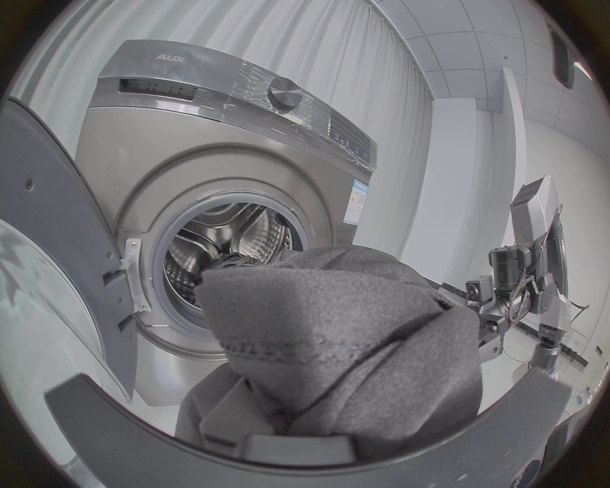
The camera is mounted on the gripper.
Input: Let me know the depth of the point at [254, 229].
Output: 58.0 centimeters.
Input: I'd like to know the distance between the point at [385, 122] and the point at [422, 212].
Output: 143.8 centimeters.
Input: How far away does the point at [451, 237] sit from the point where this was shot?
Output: 174.9 centimeters.
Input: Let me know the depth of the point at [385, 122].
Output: 116.8 centimeters.
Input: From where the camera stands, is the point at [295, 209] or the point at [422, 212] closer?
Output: The point at [295, 209].
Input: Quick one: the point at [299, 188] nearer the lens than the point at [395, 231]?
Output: Yes.
